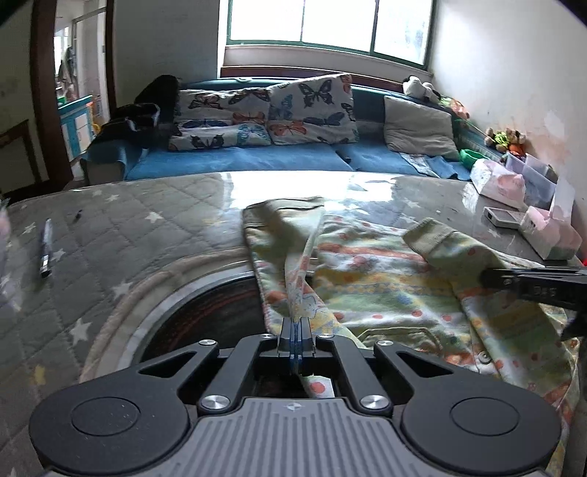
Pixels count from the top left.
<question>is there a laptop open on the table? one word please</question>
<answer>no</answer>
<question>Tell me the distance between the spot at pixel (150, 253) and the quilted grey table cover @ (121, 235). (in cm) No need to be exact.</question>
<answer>6 cm</answer>
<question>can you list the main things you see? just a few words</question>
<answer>patterned garment, table with star-print cover, blue sofa, cushions, window, tissue packs, black grippers</answer>
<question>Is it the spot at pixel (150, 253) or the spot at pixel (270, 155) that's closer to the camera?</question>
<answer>the spot at pixel (150, 253)</answer>
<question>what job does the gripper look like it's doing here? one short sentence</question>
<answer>it seems to be handling or folding a colourful piece of clothing on the table.</answer>
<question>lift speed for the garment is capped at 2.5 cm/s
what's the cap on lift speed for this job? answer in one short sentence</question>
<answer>the lift speed is capped at 2.5 cm/s.</answer>
